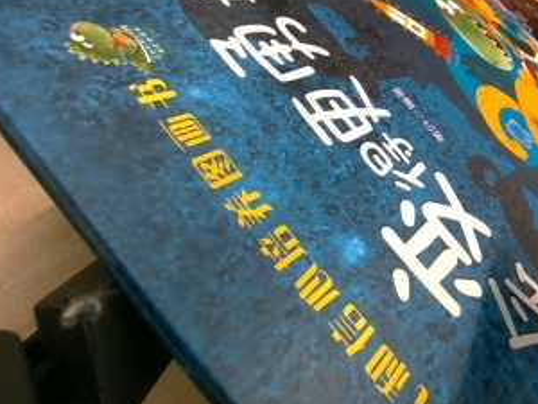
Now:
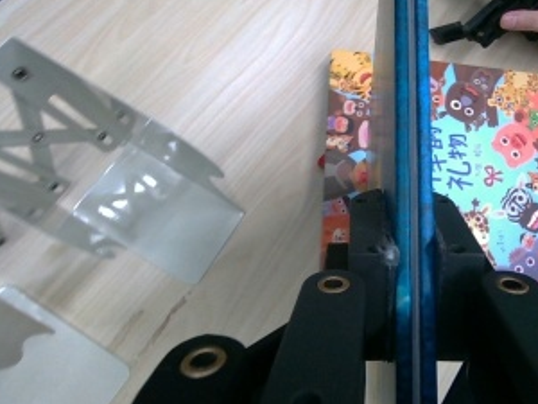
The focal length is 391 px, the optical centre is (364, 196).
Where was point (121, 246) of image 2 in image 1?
out of view
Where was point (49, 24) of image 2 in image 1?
out of view
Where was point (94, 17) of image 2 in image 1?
out of view
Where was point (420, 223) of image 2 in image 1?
moved
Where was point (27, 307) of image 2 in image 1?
out of view
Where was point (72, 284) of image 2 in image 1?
out of view
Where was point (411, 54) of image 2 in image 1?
moved
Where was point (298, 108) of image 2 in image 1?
out of view
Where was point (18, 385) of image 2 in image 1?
out of view
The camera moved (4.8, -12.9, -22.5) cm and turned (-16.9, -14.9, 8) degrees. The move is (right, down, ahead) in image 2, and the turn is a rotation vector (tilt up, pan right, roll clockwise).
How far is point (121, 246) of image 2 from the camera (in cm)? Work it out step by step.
In image 1: out of view, so can't triangulate
Depth ≈ 36.2 cm
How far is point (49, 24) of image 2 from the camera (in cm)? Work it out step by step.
In image 1: out of view, so can't triangulate
Depth ≈ 40.1 cm
